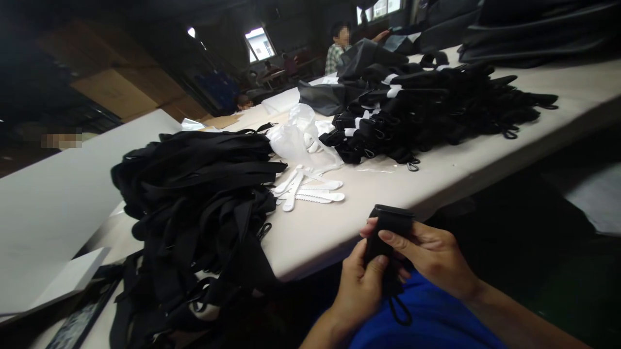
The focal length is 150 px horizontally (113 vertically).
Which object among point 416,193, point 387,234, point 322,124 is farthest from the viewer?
point 322,124

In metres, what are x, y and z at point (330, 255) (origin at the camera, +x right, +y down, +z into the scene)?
(0.041, 0.231, 0.322)

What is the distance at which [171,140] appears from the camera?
42.3 cm

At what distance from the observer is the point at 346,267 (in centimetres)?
22.4

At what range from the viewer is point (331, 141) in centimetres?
48.0

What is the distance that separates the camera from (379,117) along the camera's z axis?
0.411m

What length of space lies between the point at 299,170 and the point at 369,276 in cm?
37.7

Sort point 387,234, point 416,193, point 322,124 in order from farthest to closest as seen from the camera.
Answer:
point 322,124 → point 416,193 → point 387,234

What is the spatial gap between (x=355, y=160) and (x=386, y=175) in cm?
10.7

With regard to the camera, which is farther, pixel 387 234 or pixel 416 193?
pixel 416 193

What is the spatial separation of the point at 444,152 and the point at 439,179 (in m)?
0.127

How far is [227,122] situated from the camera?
1.333 m

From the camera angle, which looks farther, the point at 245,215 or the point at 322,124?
the point at 322,124

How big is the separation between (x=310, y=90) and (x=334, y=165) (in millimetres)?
705

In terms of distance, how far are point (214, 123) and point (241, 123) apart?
16.54 inches

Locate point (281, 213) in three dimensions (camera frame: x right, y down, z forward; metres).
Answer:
(-0.080, 0.142, 0.406)

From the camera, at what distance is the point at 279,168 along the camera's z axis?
528 millimetres

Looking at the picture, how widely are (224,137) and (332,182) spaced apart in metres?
0.395

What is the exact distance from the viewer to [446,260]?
0.540ft

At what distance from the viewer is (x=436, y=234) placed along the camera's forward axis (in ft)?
0.581

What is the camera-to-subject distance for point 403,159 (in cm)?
41.7

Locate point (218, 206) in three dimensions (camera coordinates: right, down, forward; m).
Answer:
(-0.230, 0.108, 0.372)
